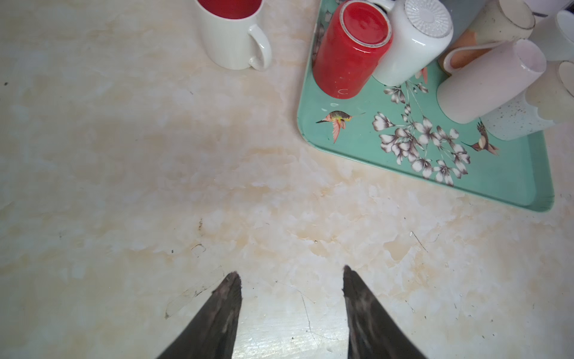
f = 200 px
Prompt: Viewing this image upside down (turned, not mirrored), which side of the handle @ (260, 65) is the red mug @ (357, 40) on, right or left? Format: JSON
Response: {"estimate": "left"}

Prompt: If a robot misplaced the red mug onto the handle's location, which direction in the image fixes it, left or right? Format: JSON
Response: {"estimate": "right"}

